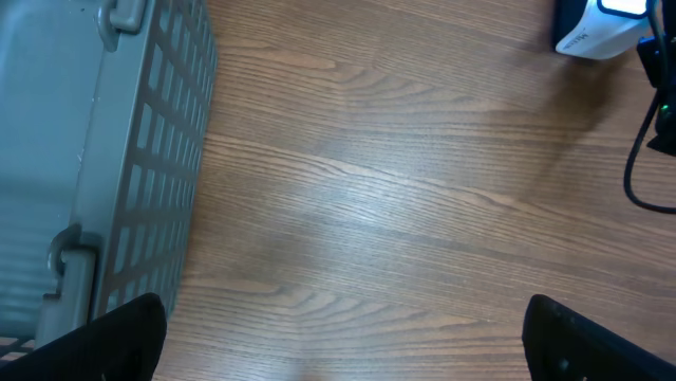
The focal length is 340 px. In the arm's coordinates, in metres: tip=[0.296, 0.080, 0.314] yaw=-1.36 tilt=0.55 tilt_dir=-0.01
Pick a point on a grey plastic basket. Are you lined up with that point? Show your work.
Grey plastic basket: at (107, 74)
Where the gripper would land: (304, 240)
Gap right in the image ~ -0.107 m
Gap up in the image ~ 0.098 m
Image right, in the arm's axes = (cos(yaw), sin(yaw)) = (cos(-1.36), sin(-1.36)) = (0.209, -0.978)
Image up, in the arm's axes = (-sin(yaw), cos(yaw)) = (0.978, 0.209)
Move = gap right * image right + gap up * image up = -0.107 * (0.209, -0.978) + 0.098 * (0.978, 0.209) = (0.073, 0.125) m
Target = tip + move = (0.296, 0.080) + (0.073, 0.125) = (0.369, 0.205) m
Distance to move = sqrt(0.073**2 + 0.125**2) = 0.145 m
Lined up (within 0.02 m)? 0.145 >= 0.02, so no
